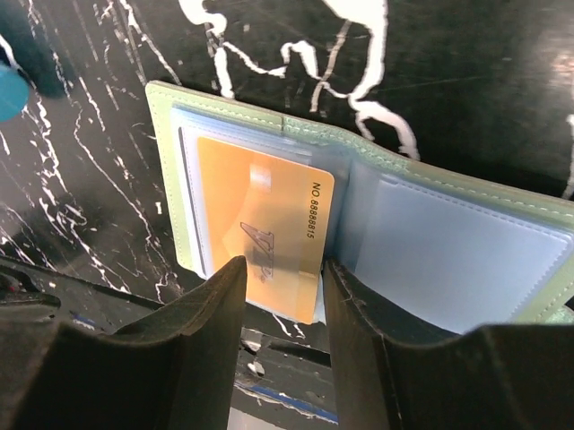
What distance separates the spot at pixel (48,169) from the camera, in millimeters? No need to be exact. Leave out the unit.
211
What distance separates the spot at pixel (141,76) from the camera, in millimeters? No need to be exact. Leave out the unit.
137
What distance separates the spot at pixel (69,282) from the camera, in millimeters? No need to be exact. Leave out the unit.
328
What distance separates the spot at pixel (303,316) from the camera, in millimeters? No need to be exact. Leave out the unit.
166
